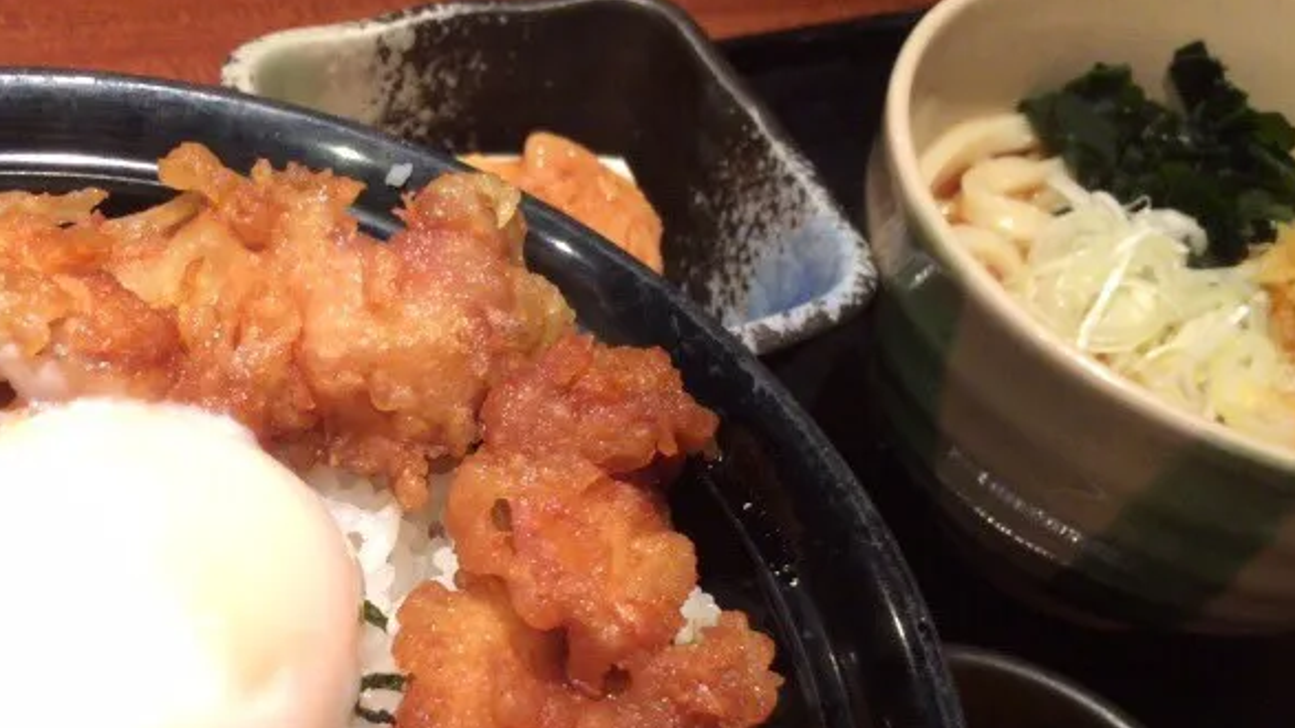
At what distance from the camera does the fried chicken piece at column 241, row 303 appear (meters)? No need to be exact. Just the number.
0.24

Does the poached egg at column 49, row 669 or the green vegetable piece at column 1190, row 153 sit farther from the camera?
green vegetable piece

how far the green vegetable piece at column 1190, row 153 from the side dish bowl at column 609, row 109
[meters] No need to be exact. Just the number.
0.10

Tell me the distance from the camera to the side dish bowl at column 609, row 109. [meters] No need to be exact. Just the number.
0.36

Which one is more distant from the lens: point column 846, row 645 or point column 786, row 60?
point column 786, row 60

